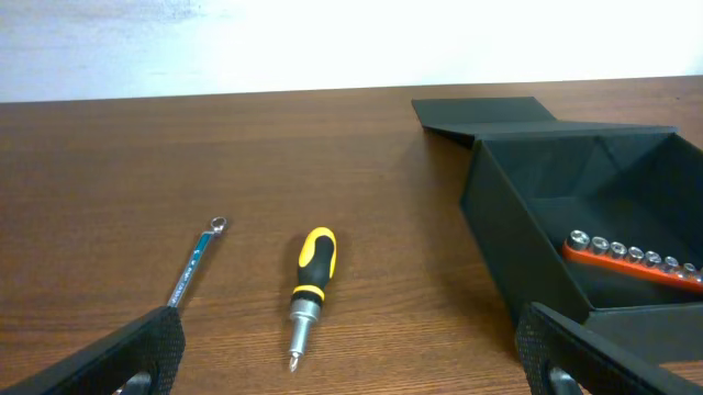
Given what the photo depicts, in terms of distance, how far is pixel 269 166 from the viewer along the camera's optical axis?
42.7cm

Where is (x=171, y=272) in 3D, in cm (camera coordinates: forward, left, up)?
(30.8, 15.6, -6.5)

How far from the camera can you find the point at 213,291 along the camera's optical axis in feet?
0.96

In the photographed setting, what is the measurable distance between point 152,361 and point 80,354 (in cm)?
1.8

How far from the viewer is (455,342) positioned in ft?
0.86

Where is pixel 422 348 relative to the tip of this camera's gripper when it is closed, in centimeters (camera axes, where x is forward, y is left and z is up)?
(16.4, -5.2, -7.6)

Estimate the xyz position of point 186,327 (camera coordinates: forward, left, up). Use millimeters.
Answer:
(269, 126, -98)

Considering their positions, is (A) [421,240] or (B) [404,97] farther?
(B) [404,97]

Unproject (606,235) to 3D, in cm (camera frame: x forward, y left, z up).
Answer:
(34.4, -24.8, -3.6)

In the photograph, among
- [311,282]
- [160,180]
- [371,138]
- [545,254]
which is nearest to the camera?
[545,254]

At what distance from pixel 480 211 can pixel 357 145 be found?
190 millimetres

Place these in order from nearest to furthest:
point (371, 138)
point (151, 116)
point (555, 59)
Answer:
1. point (371, 138)
2. point (151, 116)
3. point (555, 59)

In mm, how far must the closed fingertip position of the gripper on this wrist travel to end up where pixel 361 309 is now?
196

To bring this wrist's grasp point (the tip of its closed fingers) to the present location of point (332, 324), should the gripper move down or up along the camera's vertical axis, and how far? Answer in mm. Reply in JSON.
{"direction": "down", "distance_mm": 63}

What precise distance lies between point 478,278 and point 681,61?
659 mm

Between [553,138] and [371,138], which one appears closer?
[553,138]

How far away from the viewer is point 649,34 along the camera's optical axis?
592 millimetres

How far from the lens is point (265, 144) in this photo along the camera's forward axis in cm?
46.3

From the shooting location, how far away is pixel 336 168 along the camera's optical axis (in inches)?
16.73

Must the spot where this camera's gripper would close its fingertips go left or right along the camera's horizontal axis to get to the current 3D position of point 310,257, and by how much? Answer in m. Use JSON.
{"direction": "left", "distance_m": 0.032}

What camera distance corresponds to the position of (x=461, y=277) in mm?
307

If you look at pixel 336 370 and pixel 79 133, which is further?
pixel 79 133

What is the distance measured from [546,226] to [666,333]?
6.25 inches

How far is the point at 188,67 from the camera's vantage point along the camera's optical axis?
54.1 cm

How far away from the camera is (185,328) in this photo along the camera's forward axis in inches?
10.55

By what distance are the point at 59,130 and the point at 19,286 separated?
283 millimetres

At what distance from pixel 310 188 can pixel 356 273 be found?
4.96 inches
